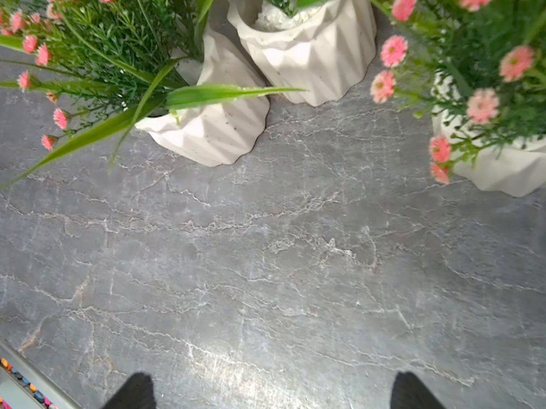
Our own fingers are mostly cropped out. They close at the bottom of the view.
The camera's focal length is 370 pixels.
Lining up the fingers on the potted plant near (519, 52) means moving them 7.6 cm to the right and 7.2 cm up.
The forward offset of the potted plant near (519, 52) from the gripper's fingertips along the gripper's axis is 5.6 cm.
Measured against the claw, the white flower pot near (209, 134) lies left.
